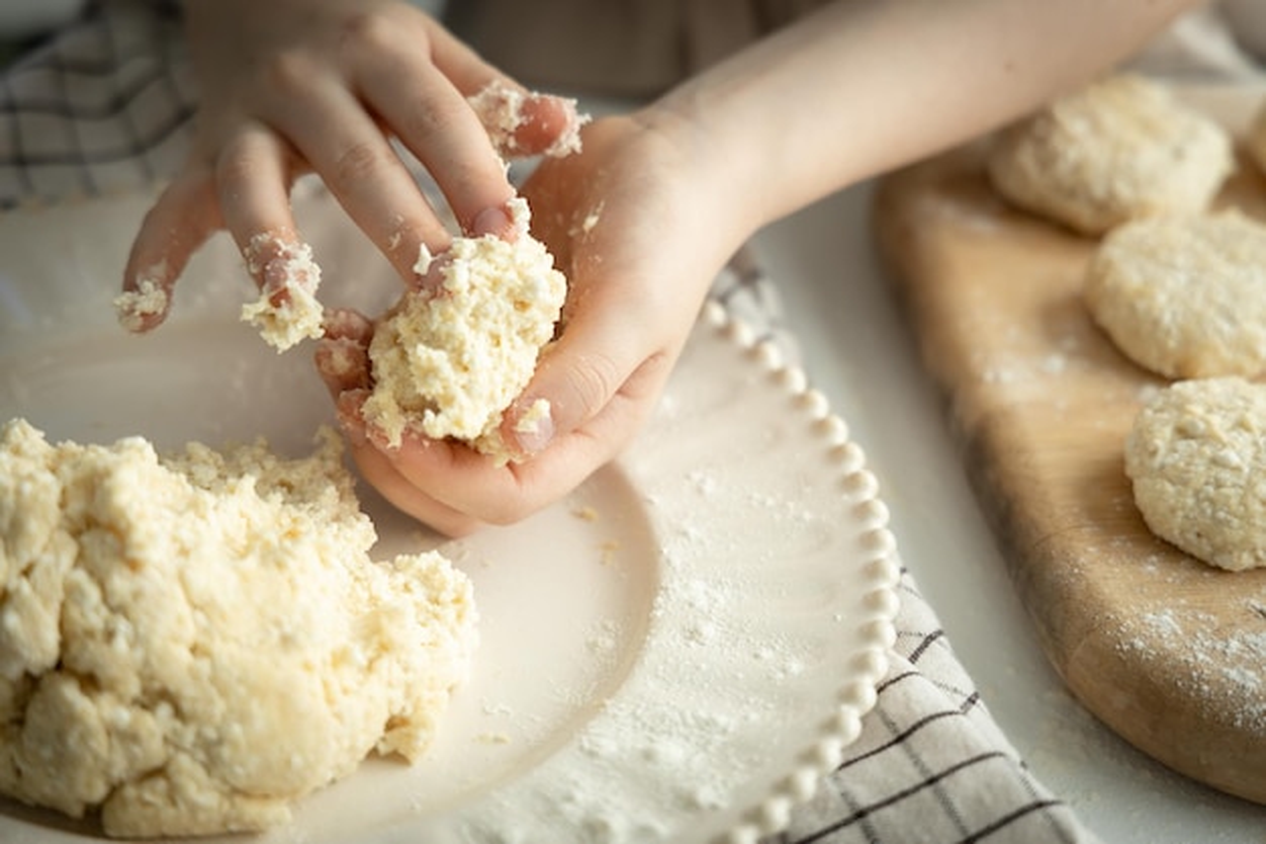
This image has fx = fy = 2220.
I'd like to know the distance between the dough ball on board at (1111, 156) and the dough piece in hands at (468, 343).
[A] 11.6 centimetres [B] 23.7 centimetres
B
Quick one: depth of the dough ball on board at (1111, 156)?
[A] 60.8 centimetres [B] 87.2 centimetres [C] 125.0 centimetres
A
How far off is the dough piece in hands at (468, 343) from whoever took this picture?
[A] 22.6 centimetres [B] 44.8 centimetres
B
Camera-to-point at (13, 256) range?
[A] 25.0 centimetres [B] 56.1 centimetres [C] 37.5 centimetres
B
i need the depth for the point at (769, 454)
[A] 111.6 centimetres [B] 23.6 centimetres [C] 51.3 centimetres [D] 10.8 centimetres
C
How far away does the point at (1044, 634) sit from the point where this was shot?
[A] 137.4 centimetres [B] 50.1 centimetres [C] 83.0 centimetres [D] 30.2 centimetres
B
